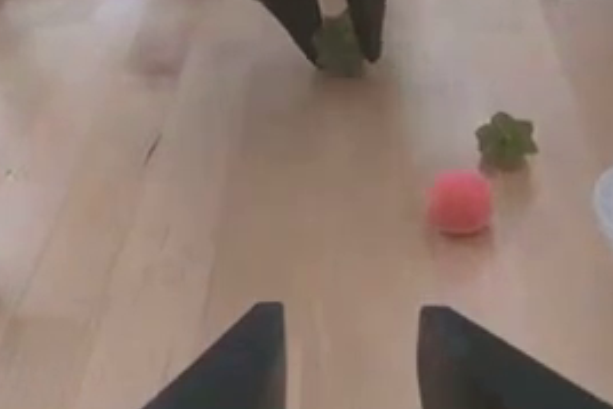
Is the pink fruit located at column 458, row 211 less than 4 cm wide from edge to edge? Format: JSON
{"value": true}
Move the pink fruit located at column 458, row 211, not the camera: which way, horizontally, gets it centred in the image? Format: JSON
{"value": "left"}
